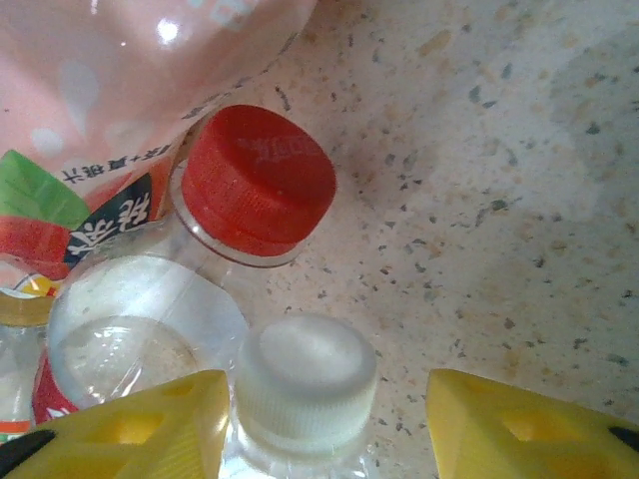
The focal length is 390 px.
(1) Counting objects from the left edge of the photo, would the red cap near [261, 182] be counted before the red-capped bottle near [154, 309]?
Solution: no
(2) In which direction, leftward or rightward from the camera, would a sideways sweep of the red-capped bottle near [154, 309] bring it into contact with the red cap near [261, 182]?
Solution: rightward
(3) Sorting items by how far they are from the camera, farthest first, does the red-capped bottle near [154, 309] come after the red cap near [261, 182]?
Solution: no
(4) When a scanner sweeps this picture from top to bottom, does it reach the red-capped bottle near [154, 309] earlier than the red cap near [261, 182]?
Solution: no
